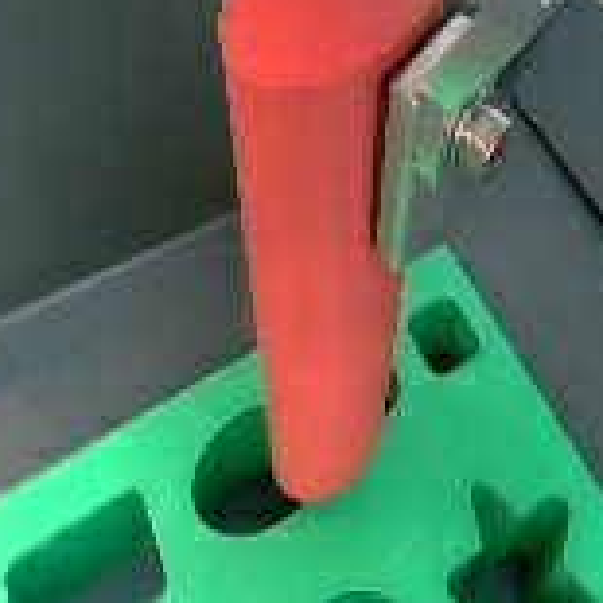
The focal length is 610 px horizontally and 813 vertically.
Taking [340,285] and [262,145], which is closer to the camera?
[262,145]

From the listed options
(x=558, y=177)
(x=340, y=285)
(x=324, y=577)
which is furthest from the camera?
(x=558, y=177)

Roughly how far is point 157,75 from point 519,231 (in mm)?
216

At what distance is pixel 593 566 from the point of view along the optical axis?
22.4 cm

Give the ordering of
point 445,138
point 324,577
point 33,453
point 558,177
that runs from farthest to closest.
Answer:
1. point 558,177
2. point 33,453
3. point 324,577
4. point 445,138

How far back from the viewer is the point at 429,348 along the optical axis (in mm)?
294

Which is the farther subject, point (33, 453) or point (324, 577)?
point (33, 453)

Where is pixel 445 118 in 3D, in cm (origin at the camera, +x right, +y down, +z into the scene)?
(2.4, -2.3, 10.1)

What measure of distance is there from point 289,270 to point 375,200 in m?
0.02

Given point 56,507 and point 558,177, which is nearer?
point 56,507

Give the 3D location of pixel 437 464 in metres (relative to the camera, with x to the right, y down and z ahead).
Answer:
(0.054, 0.049, 0.241)

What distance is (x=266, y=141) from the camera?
11.1cm

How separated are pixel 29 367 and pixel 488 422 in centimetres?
22.6

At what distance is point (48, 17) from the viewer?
0.887ft

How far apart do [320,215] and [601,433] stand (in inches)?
9.53

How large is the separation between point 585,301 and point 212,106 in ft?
0.73

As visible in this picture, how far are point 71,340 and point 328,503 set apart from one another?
0.535 ft

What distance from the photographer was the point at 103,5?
0.913 ft

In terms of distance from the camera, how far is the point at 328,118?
0.11 meters

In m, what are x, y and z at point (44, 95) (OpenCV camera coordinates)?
(-0.121, -0.073, 0.285)

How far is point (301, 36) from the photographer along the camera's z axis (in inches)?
4.18

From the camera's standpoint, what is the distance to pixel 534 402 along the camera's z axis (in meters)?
0.25

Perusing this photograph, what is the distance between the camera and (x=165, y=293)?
33.5 centimetres
